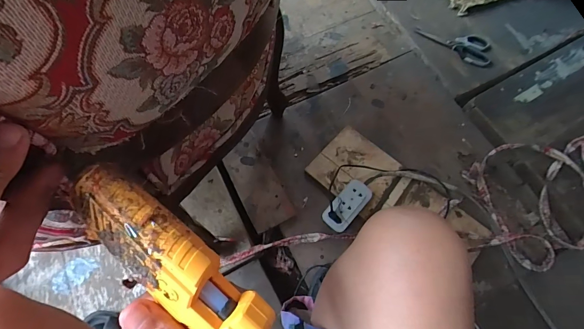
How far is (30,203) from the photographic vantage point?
7.86 inches

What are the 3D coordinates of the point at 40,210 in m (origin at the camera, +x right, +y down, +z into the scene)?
(-0.159, 0.029, 0.206)

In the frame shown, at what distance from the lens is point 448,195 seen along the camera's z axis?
2.468ft

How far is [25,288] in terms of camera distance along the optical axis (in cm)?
68.8

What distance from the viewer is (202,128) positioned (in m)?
0.376

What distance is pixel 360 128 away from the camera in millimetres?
873

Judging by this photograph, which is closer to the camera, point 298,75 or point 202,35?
point 202,35

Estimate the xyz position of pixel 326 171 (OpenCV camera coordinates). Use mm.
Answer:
(83, 16, 780)

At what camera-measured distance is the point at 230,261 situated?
692mm

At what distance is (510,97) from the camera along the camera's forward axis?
0.859m

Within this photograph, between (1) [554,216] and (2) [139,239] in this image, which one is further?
(1) [554,216]

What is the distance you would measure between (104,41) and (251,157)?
62.5 cm

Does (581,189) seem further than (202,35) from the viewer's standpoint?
Yes

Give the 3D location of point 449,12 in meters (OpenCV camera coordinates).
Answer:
(0.487, -0.471, 1.005)

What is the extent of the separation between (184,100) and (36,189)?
0.121 m

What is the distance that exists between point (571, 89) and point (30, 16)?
3.767 ft

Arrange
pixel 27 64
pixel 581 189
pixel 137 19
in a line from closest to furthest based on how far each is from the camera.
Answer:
pixel 27 64, pixel 137 19, pixel 581 189

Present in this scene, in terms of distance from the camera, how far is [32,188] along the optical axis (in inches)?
7.77

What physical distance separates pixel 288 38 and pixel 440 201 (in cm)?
63.1

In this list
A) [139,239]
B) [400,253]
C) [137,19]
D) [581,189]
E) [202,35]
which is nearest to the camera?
[137,19]

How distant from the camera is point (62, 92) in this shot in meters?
0.168

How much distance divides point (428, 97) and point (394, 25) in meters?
0.273

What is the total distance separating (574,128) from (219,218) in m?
0.922
